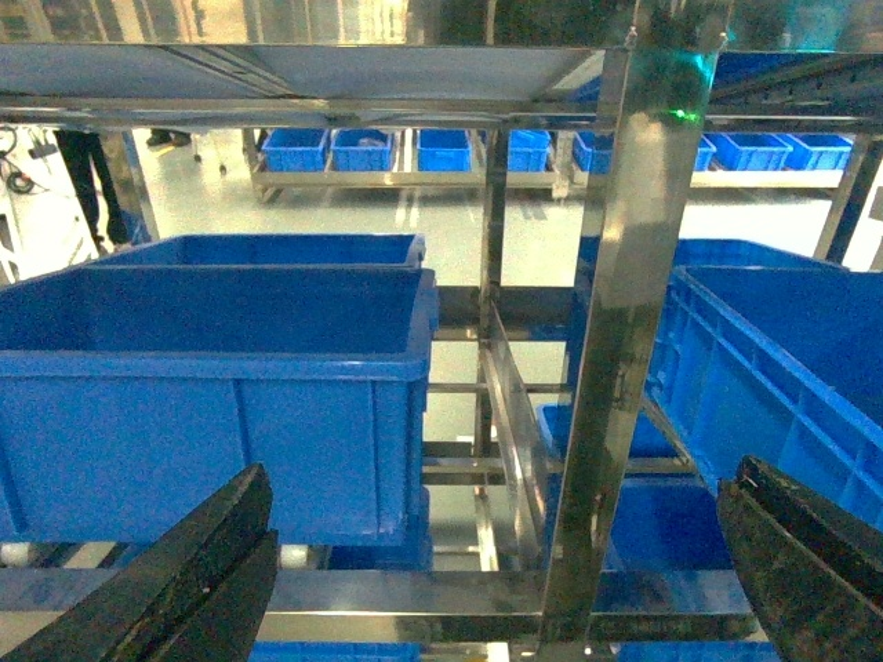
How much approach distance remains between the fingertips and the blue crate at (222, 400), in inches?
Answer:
Roughly 10.2 in.
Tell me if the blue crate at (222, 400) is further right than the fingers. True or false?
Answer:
false
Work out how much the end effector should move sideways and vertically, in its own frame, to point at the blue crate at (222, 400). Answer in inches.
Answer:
Left 7.0 in / down 6.8 in.
